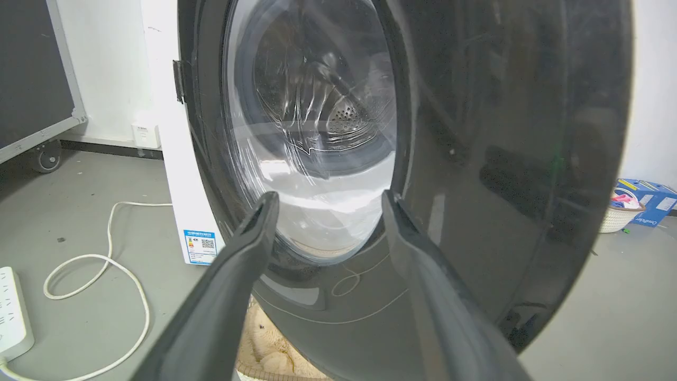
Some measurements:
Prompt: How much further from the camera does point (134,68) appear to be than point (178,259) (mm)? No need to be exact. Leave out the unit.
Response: 221

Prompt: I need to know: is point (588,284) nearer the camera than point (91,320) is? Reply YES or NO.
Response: NO

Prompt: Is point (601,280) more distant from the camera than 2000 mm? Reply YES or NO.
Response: NO

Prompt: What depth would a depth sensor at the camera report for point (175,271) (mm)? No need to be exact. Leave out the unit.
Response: 646

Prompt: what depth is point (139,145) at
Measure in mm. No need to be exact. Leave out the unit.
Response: 1038

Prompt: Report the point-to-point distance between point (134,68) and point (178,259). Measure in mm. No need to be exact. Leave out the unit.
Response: 726

